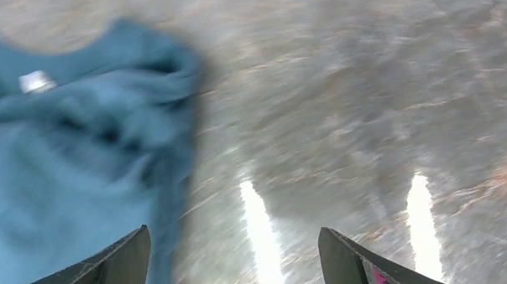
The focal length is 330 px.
The white tag near 35,81 has a depth from the camera of 25.4cm.
The distance between the camera and the teal cloth near 82,161 comes out to 21.2cm.
Compared with the jaws, the white tag near 35,81 is off to the left.
